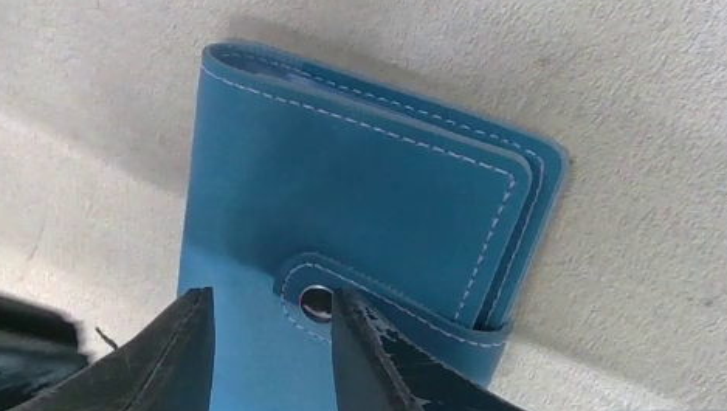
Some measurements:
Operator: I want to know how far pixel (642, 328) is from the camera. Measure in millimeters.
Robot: 145
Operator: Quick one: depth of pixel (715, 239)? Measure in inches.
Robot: 5.3
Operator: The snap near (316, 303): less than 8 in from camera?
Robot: yes
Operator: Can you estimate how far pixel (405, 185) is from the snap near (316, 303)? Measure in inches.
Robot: 1.5
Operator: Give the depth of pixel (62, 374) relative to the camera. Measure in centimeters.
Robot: 12.4
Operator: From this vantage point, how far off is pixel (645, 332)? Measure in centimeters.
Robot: 14.5
